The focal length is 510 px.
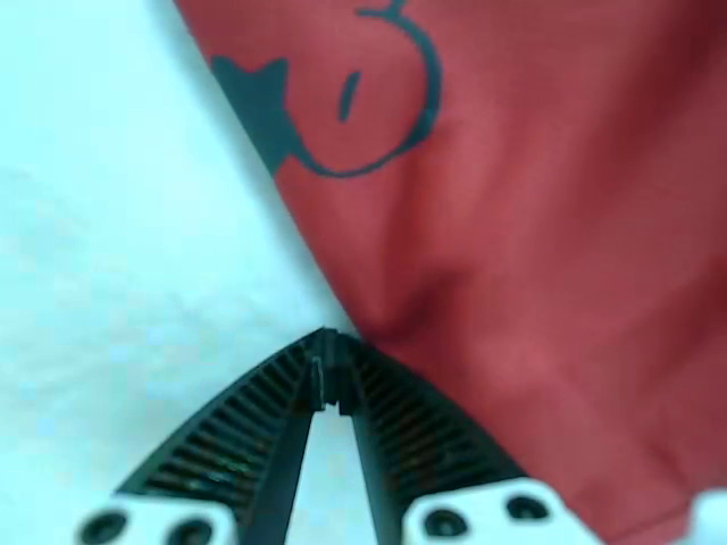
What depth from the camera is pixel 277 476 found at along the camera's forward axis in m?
0.092

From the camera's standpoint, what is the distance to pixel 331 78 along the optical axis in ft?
0.350

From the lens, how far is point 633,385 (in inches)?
5.22

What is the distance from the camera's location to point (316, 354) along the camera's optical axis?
11.5 centimetres

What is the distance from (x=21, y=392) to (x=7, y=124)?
0.064 m

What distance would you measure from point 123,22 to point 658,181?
0.393 ft

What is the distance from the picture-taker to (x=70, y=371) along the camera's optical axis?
12.5 cm

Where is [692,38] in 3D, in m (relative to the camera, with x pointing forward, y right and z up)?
(0.107, 0.069, 0.049)

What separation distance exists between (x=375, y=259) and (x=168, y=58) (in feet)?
0.199

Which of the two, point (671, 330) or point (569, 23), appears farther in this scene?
point (671, 330)

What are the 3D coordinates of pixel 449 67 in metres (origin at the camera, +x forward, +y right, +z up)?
(0.107, 0.018, 0.043)

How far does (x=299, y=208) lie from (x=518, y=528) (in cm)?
7.5

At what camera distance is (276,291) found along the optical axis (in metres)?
0.118

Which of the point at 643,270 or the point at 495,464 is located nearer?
the point at 495,464

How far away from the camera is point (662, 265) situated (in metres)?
0.123

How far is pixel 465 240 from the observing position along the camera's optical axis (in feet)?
0.388

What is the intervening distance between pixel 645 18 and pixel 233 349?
0.115 m

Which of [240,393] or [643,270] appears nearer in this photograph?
[240,393]

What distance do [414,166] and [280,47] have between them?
0.121 ft

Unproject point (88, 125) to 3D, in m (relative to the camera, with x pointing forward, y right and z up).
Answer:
(0.109, -0.058, 0.031)

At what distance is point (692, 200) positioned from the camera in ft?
0.386
